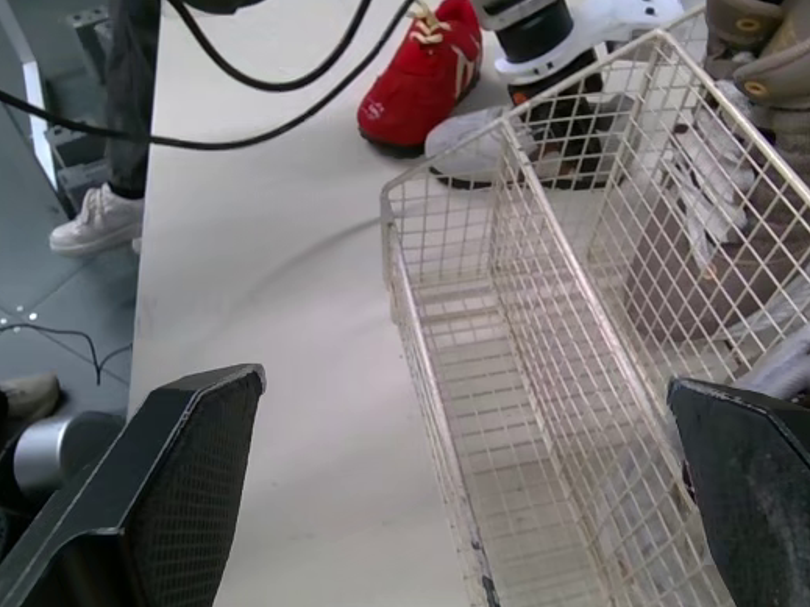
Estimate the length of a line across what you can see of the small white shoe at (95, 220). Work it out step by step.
Actual size ~ 10.6 cm
Endpoints: (86, 193), (105, 248)
Size in the image = sqrt((105 - 86)**2 + (248 - 193)**2) = 58 px
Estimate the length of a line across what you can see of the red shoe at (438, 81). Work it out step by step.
Actual size ~ 6.2 cm
Endpoints: (395, 58), (463, 95)
Size in the image = sqrt((463 - 395)**2 + (95 - 58)**2) = 77 px
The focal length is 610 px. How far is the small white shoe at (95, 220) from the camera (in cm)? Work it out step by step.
Depth = focal length * actual size / size in the image = 610 * 10.6 / 58 = 111.5 cm
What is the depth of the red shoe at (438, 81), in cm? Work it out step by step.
Depth = focal length * actual size / size in the image = 610 * 6.2 / 77 = 49.1 cm
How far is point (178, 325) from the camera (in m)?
0.396
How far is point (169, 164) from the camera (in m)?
0.483
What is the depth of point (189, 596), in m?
0.071
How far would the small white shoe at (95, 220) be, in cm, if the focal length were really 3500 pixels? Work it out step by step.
Depth = focal length * actual size / size in the image = 3500 * 10.6 / 58 = 639.7 cm
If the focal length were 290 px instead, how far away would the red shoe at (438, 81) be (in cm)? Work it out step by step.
Depth = focal length * actual size / size in the image = 290 * 6.2 / 77 = 23.4 cm
